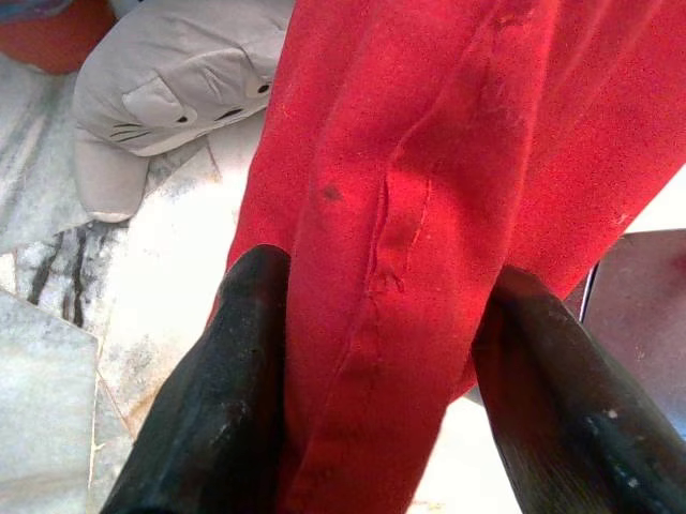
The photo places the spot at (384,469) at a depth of 6.1 cm.
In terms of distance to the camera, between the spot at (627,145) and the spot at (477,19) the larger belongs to the spot at (627,145).
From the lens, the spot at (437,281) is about 6.0 cm away.
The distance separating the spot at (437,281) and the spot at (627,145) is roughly 6.4 cm.
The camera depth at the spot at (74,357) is 66.3 cm.
